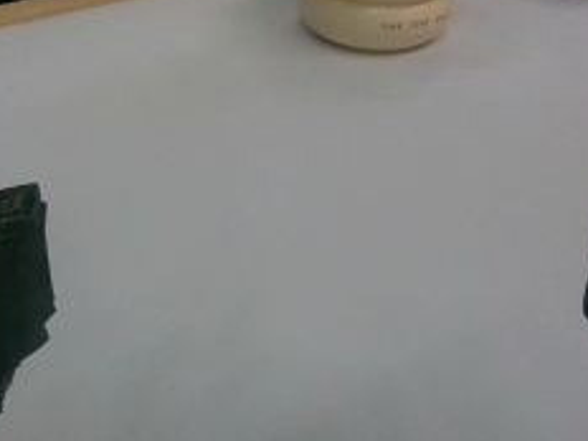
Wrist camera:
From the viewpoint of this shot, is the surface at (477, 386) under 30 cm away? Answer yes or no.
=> yes
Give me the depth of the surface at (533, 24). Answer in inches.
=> I'd estimate 15.4 in.
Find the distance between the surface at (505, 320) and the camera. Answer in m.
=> Its depth is about 0.205 m.
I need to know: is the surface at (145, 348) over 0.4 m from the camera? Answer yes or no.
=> no
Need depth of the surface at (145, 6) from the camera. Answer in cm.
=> Looks like 39.9 cm.
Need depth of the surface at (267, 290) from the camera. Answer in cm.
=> The camera is 21.1 cm from the surface at (267, 290).
